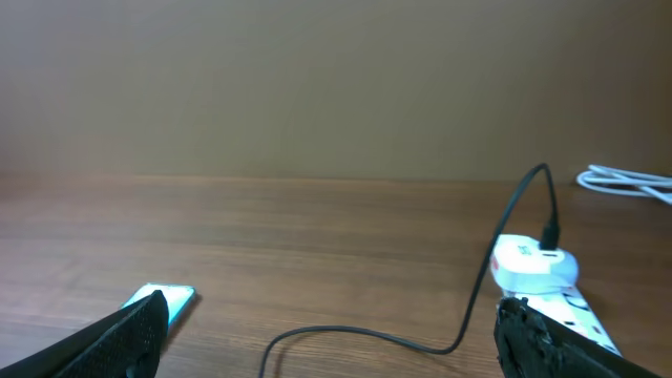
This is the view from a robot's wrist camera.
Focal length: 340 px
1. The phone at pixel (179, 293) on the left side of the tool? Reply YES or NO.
YES
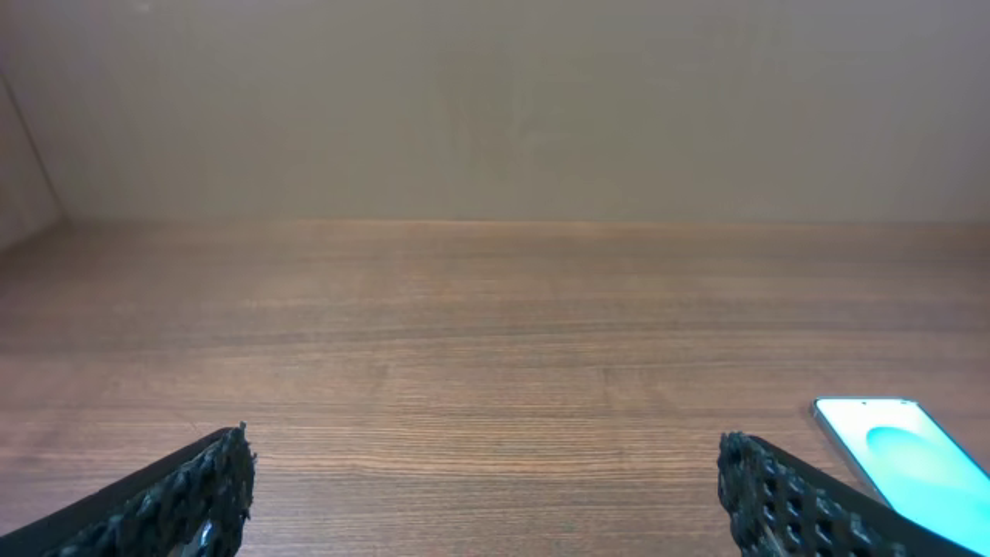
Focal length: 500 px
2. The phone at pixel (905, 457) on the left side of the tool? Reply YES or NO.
NO
